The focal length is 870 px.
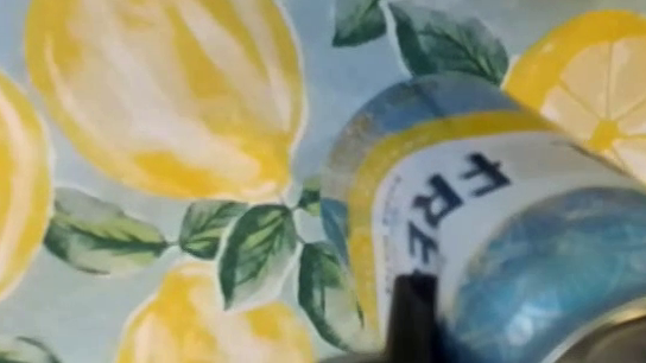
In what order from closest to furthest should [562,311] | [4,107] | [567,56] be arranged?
1. [562,311]
2. [4,107]
3. [567,56]

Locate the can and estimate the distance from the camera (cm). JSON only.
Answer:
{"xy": [589, 243], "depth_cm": 13.9}

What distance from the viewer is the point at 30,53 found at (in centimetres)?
24.2

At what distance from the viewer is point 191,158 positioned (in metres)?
0.260

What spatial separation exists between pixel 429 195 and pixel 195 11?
0.100m

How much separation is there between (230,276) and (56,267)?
0.050 metres

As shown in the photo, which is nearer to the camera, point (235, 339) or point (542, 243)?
point (542, 243)

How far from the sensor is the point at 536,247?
14.2 cm

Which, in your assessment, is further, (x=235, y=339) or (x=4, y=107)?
(x=235, y=339)

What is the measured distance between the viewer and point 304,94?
0.850 feet

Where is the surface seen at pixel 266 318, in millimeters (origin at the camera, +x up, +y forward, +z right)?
(-44, 283, -18)

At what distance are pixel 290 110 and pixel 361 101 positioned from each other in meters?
0.021

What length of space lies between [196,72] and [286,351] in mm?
97

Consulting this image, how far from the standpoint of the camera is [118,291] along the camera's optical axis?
0.888ft

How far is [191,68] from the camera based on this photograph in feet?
0.822

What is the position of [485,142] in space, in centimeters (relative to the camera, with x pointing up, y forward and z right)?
(0.8, 18.6, 3.5)

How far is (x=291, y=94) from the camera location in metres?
0.258

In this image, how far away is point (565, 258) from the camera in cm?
13.7
